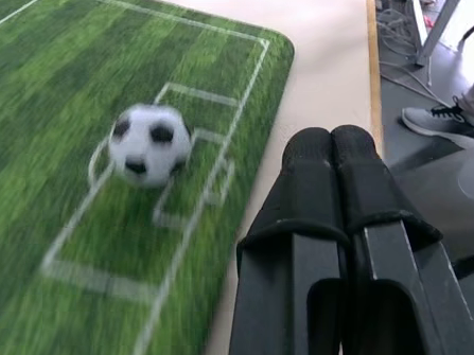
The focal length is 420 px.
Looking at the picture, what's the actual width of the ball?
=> 0.9 inches
